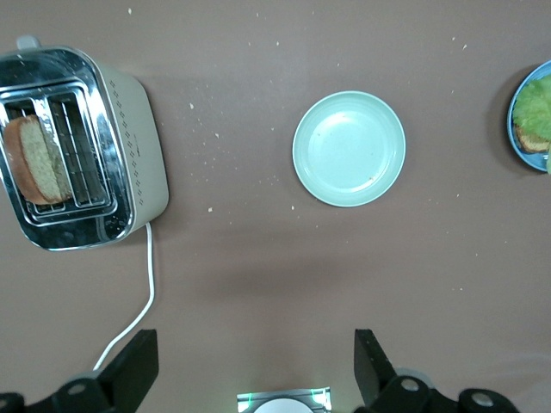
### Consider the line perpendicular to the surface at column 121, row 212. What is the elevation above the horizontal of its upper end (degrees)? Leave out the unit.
80

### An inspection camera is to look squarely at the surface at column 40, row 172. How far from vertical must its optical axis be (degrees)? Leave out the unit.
87

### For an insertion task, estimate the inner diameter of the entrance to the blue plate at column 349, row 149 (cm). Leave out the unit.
18

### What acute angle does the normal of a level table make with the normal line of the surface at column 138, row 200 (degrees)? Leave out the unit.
89

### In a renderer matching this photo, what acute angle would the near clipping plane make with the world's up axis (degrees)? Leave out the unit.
79

